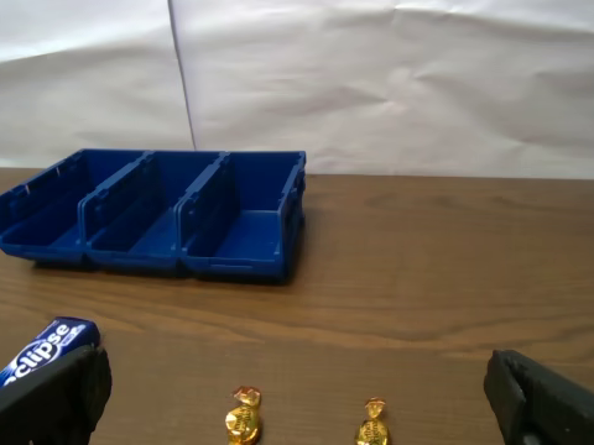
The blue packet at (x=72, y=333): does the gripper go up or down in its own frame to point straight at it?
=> down
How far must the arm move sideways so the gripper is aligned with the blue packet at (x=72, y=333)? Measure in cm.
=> 18 centimeters left
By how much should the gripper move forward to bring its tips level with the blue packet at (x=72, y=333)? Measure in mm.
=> about 160 millimeters
